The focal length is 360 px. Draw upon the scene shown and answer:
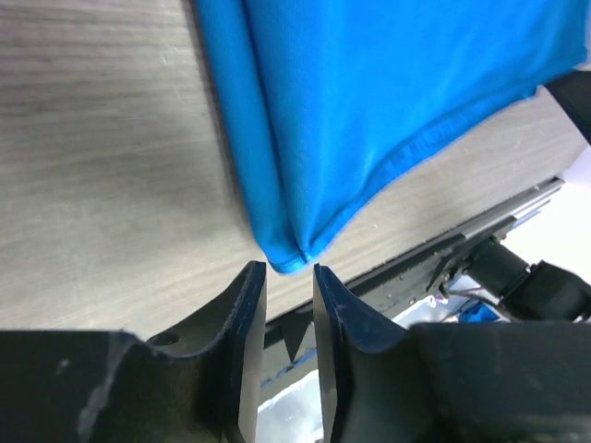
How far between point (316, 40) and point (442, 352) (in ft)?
0.353

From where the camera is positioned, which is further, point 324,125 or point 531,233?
point 531,233

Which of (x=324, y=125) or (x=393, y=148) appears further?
(x=393, y=148)

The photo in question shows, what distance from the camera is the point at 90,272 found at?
128mm

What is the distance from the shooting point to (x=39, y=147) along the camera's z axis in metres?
0.092

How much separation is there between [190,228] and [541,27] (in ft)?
0.752

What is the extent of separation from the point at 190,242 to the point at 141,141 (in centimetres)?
5.3

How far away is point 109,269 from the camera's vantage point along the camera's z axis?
0.133 metres

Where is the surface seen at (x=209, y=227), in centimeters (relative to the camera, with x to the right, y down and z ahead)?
(-3.7, 0.2, 15.2)

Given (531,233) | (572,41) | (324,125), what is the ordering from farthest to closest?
1. (531,233)
2. (572,41)
3. (324,125)

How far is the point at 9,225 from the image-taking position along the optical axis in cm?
10.0

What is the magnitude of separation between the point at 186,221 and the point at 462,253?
0.401 meters

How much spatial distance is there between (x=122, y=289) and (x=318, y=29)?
11.9 cm

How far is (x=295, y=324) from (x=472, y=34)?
0.722 feet

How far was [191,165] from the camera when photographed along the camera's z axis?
12.6 cm

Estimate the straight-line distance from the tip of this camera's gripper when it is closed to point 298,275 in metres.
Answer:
0.084

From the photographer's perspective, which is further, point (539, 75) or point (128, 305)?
point (539, 75)

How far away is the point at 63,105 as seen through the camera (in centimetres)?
9.0

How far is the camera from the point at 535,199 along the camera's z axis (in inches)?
22.91

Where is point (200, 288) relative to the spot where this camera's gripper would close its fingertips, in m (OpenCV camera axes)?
(-0.043, 0.013, 0.026)

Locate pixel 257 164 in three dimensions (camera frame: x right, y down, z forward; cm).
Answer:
(-1.5, -2.2, 13.6)

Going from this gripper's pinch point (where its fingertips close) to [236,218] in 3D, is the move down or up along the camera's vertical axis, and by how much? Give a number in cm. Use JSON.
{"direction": "up", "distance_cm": 2.1}

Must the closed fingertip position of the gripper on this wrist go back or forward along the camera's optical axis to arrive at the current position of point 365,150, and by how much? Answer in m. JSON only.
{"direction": "forward", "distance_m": 0.026}

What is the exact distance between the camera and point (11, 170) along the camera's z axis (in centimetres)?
9.2

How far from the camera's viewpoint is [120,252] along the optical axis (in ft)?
0.430

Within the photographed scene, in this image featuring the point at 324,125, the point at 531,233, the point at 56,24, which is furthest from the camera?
the point at 531,233

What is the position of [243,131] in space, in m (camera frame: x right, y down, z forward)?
(-0.018, -0.031, 0.124)
